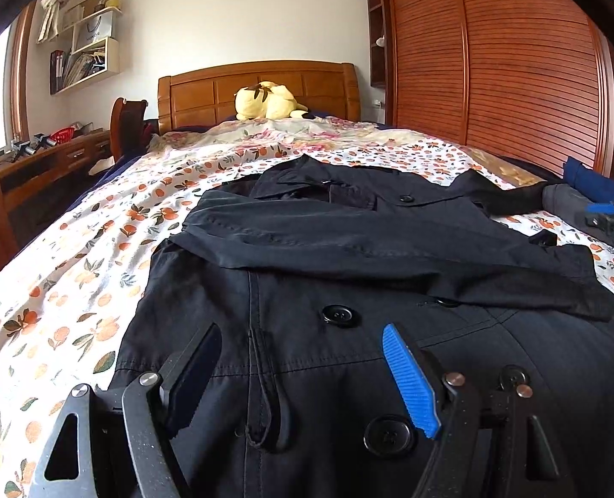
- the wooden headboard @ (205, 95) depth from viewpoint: 145 centimetres.
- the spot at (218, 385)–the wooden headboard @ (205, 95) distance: 183 centimetres.
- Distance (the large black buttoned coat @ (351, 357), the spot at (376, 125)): 152 centimetres.
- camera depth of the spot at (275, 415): 11 centimetres.
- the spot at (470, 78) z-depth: 80 centimetres.
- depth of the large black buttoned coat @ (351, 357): 14 centimetres.
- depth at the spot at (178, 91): 139 centimetres.
